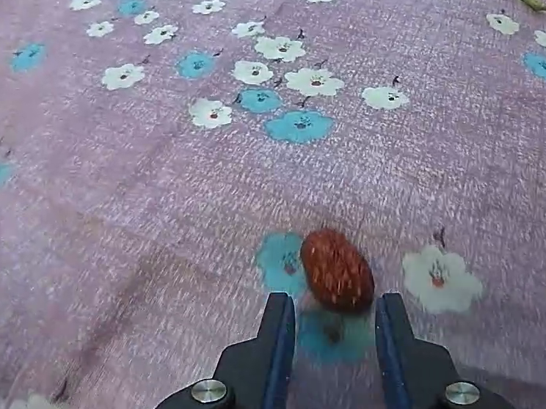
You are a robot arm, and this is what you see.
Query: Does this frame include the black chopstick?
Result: no
Query: Locate a small red date-like fruit with one point.
Result: column 335, row 270
